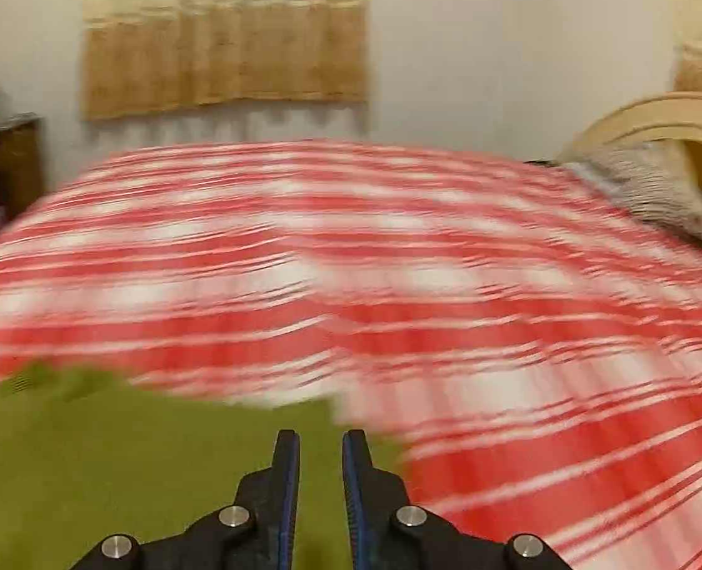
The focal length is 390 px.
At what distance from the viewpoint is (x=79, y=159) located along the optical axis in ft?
5.644

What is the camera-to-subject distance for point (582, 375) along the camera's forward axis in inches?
11.48

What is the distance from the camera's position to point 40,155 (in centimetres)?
162.6

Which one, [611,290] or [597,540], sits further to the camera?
[611,290]

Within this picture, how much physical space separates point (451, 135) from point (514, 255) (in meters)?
1.786

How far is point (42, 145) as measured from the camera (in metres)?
1.602

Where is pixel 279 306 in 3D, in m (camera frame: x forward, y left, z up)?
(0.335, 0.063, -0.019)

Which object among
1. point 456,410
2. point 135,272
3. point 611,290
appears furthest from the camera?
point 611,290

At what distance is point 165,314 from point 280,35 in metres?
1.823

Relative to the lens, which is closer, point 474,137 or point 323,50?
point 323,50

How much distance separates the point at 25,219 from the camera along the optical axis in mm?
550

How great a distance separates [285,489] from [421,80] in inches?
85.56

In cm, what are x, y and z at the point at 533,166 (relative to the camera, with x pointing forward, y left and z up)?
(130.3, -69.6, 46.8)

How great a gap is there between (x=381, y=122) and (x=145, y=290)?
1888 millimetres

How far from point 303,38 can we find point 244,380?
6.266 feet

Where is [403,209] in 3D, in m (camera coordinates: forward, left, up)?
(0.612, -0.085, 0.123)

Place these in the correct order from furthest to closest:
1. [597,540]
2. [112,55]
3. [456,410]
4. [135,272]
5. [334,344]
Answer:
[112,55], [135,272], [334,344], [456,410], [597,540]

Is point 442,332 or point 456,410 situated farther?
point 442,332

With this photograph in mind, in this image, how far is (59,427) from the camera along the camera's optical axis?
178mm

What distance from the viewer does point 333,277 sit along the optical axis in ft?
1.290

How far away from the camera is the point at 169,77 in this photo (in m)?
1.589

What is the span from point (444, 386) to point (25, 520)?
29.4 centimetres

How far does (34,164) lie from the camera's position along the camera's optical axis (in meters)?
1.527
